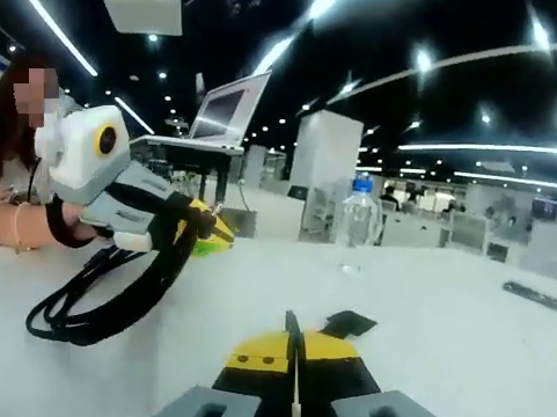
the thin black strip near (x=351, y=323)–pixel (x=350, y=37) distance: 3.3 meters
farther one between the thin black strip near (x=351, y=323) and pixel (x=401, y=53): pixel (x=401, y=53)
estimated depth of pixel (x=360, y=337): 0.2 meters
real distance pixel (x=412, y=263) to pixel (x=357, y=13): 2.8 meters
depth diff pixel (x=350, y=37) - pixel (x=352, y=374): 2.4 meters
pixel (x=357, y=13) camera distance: 2.0 meters
